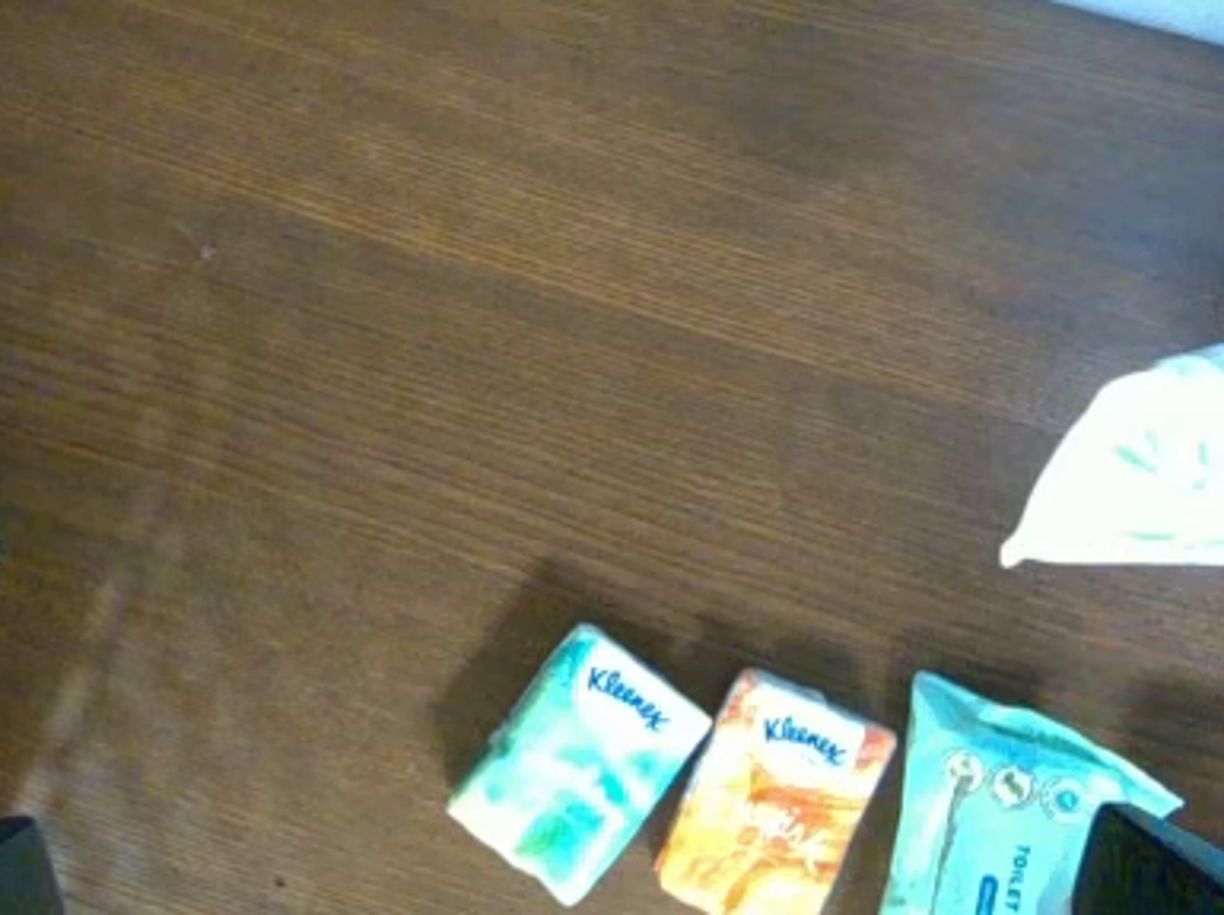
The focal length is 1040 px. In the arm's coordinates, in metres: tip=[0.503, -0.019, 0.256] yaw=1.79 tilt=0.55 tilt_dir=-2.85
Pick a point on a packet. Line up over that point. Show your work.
Packet: pixel (605, 729)
Going straight down, the gripper lands at: (606, 681)
Gap right in the picture ≈ 0.000 m
Gap up in the picture ≈ -0.014 m
Picture right, in the arm's axes = (cos(yaw), sin(yaw)) = (cos(1.79), sin(1.79)) = (-0.217, 0.976)
Picture up, in the arm's axes = (-sin(yaw), cos(yaw)) = (-0.976, -0.217)
Move = gap right × picture right + gap up × picture up = 0.000 × (-0.217, 0.976) + (-0.014) × (-0.976, -0.217) = (0.014, 0.003) m
Goal = tip + move = (0.503, -0.019) + (0.014, 0.003) = (0.517, -0.016) m
Length of the move = √(0.014² + 0.003²) = 0.014 m
Lined up already (within 0.02 m)? 0.014 < 0.02, so yes
